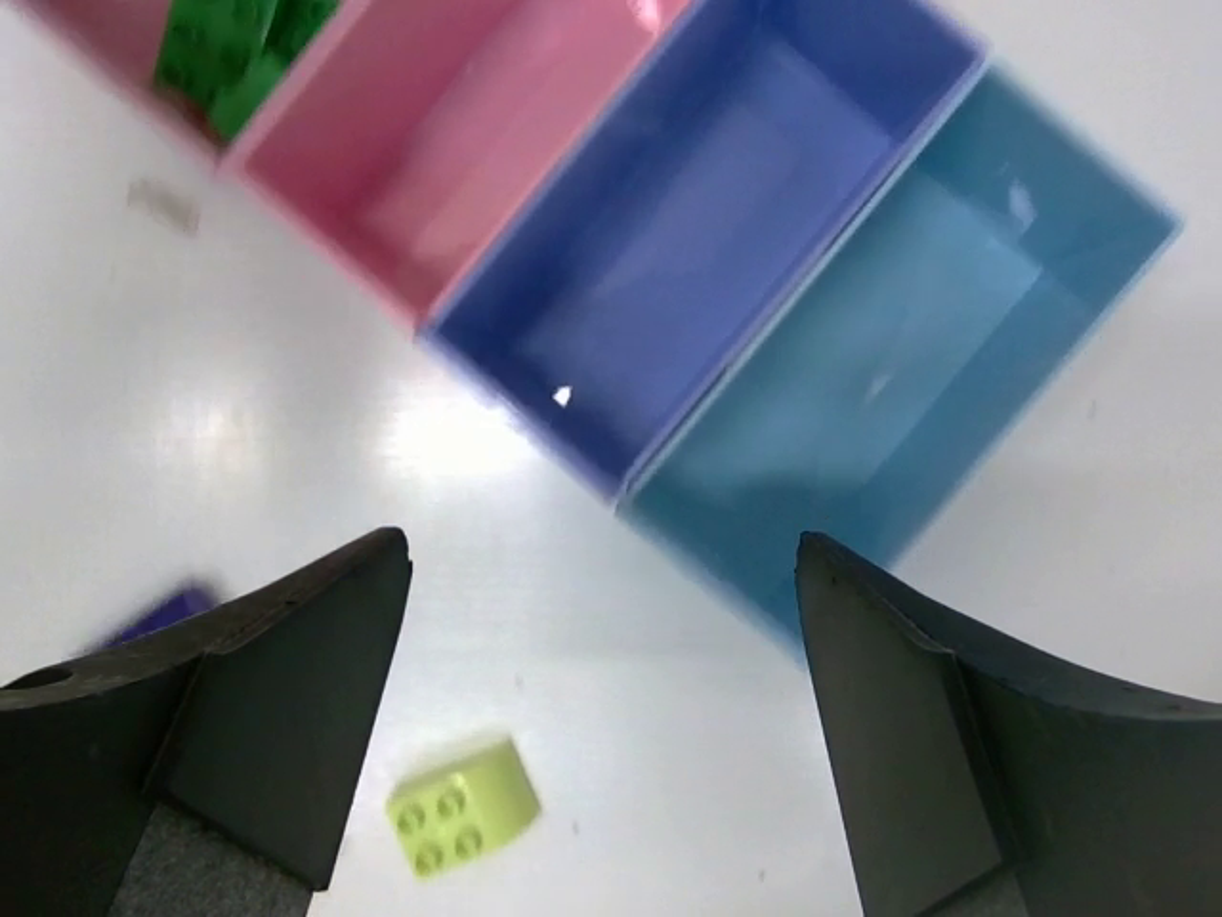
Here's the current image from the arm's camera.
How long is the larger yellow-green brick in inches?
1.9 inches

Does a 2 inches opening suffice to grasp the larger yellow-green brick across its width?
yes

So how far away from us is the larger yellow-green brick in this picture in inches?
10.7 inches

